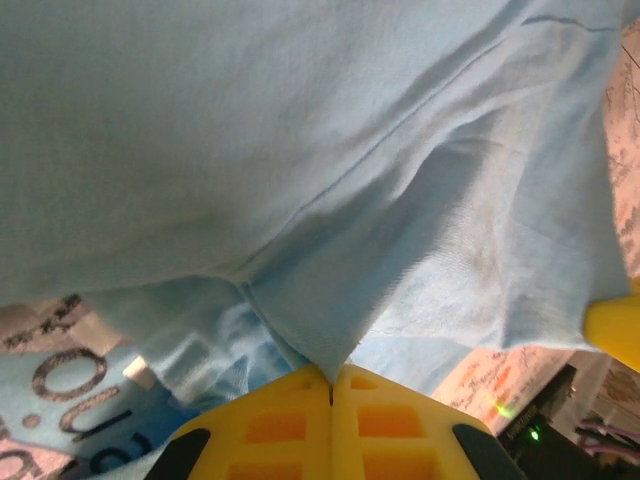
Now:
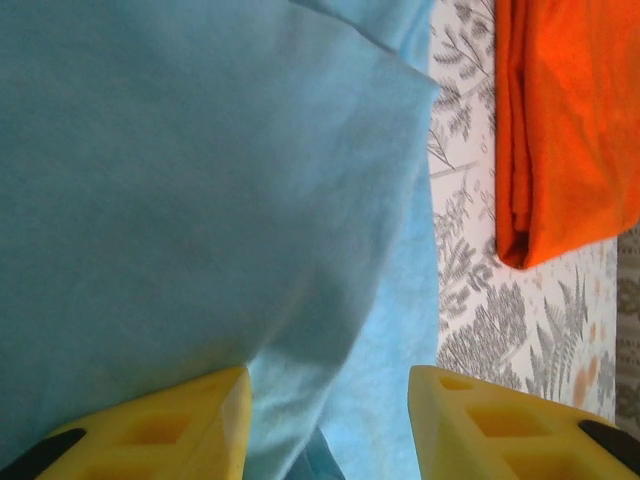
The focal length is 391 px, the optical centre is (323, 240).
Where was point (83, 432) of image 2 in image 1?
on the gripper
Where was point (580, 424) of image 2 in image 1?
on the gripper
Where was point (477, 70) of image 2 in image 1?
out of view
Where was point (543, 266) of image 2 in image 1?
out of view
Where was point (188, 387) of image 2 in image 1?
on the gripper
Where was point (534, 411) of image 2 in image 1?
on the gripper
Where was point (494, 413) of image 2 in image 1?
on the gripper
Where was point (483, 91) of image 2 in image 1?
out of view
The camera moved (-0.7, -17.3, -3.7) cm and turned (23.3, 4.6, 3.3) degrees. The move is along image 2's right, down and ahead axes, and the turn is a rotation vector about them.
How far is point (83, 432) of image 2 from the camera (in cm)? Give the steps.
Match in image 1: it moves with the camera, so can't triangulate
Depth ≈ 6.3 cm
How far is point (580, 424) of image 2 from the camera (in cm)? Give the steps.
Match in image 1: it moves with the camera, so can't triangulate
Depth ≈ 6.2 cm
